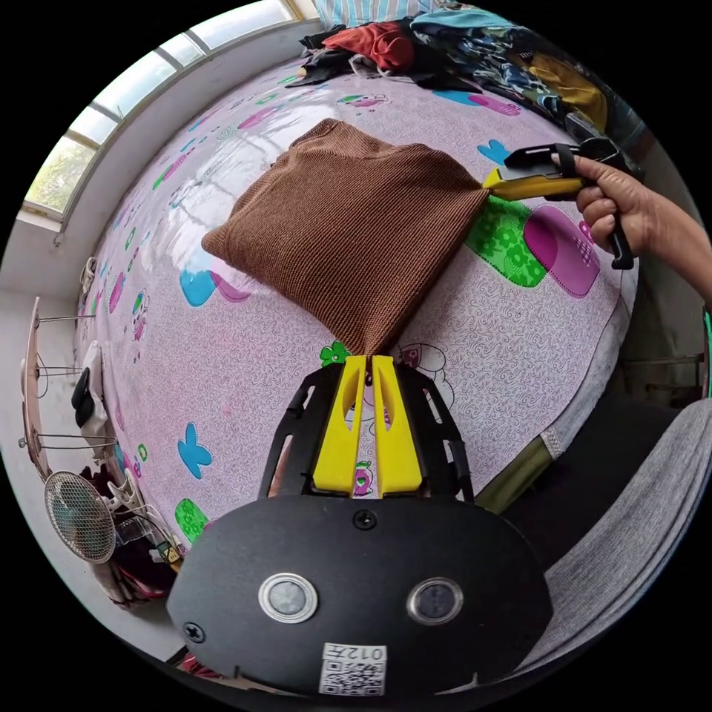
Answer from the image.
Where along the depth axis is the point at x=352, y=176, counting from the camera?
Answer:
About 17.8 centimetres.
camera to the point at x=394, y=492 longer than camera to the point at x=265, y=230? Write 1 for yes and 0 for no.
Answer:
0
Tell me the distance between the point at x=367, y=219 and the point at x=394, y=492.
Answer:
About 21.3 centimetres.
